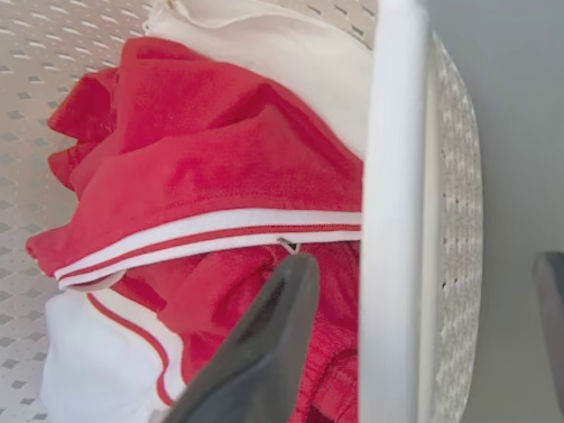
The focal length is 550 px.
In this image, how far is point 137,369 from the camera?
0.226m

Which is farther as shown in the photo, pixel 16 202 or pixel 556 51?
pixel 16 202

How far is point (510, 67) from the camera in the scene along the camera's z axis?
0.713 ft

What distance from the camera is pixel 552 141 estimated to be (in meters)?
0.207

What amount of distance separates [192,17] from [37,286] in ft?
0.557

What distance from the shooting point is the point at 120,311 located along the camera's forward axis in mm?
234

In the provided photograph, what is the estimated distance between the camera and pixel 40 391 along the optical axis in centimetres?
28.9

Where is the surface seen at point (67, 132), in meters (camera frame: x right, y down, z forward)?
(-0.098, -0.037, 0.288)

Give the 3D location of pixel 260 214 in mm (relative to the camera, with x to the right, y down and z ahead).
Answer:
(-7, 1, 204)

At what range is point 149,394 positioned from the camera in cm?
21.7

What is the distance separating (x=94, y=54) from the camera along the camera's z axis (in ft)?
0.891

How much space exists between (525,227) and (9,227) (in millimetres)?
247

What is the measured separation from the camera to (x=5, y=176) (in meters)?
0.296

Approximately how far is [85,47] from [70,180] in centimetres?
6.0

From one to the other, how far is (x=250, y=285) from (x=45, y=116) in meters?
0.153

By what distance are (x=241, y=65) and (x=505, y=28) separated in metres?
0.110

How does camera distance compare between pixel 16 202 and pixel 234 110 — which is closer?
pixel 234 110

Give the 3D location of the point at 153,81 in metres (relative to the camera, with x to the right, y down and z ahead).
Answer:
(-0.047, -0.049, 0.223)

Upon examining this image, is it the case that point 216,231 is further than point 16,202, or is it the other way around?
point 16,202

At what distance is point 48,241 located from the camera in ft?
0.803

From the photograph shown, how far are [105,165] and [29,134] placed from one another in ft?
0.281
